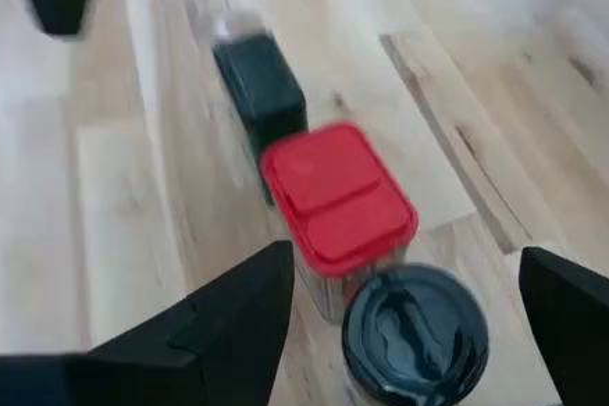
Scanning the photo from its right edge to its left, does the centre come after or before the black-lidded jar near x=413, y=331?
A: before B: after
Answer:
B: after
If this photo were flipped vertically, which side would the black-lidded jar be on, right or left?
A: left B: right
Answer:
B: right
